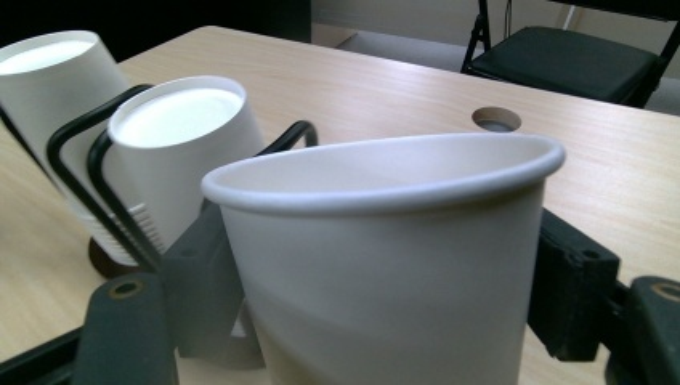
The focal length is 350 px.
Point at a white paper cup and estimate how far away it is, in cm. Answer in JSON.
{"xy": [183, 129], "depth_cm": 13.0}
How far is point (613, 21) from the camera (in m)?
1.184
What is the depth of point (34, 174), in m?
0.353
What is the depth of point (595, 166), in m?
0.305
